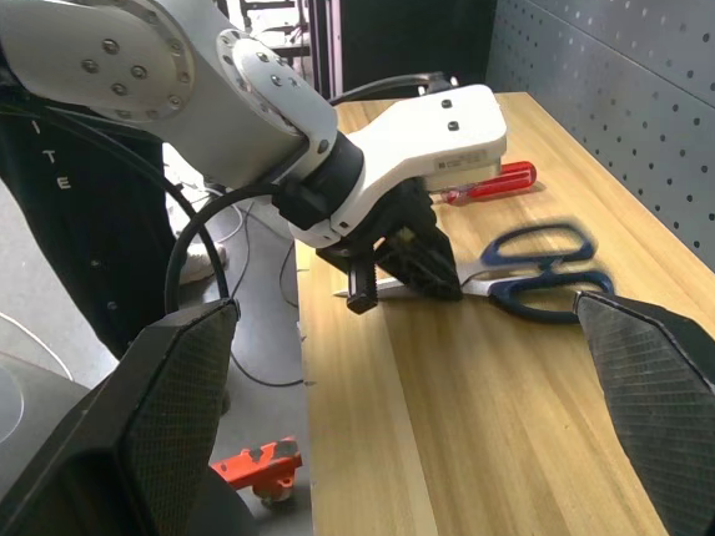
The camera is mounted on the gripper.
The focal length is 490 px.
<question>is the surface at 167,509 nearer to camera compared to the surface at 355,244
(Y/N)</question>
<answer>Y</answer>
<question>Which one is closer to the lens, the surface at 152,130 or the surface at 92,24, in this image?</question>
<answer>the surface at 92,24</answer>
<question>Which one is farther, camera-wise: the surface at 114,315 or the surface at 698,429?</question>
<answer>the surface at 114,315</answer>
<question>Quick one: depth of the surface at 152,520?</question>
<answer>around 66 mm</answer>
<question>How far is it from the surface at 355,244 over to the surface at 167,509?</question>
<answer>around 217 mm</answer>
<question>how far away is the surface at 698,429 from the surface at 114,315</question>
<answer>around 886 mm</answer>
